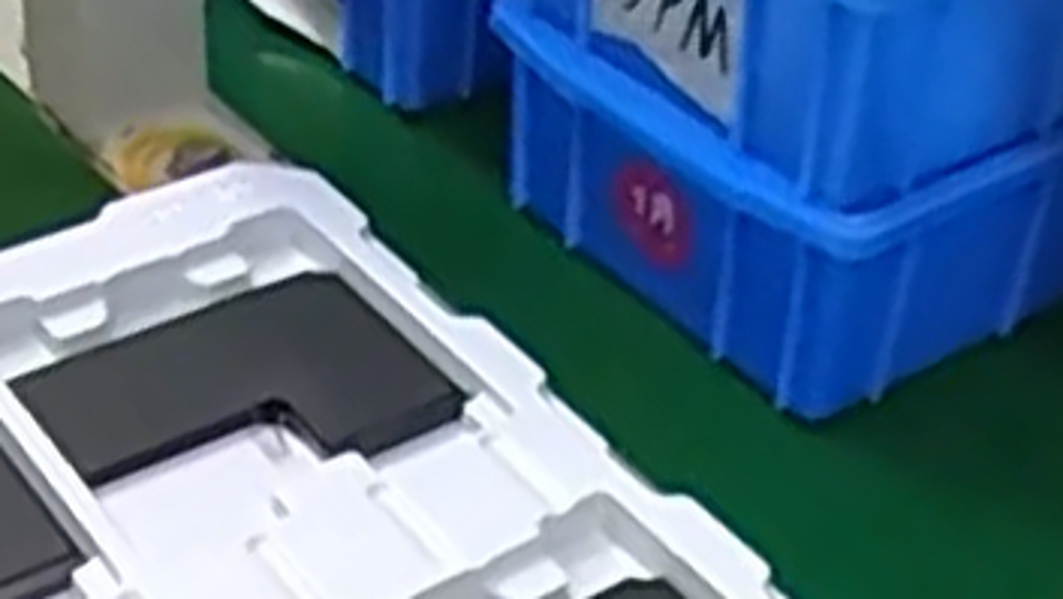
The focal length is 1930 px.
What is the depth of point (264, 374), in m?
0.453
